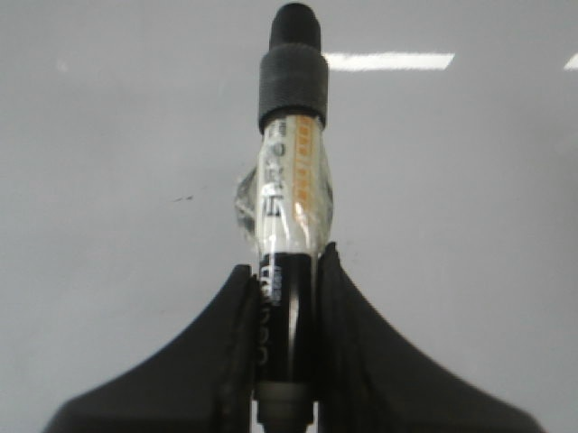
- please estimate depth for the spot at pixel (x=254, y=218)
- In camera coordinates, the spot at pixel (x=254, y=218) has a depth of 0.120 meters.
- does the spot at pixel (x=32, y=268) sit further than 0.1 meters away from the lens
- Yes
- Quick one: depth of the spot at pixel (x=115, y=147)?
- Looking through the camera, the spot at pixel (x=115, y=147) is about 0.224 meters away.
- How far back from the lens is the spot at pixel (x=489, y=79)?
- In this image, the depth of the spot at pixel (x=489, y=79) is roughly 0.225 meters.
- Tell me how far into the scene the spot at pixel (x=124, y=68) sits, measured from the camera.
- The distance from the camera to the spot at pixel (x=124, y=68) comes out to 0.216 meters.
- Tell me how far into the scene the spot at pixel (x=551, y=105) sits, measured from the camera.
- The picture puts the spot at pixel (x=551, y=105) at a depth of 0.229 meters.
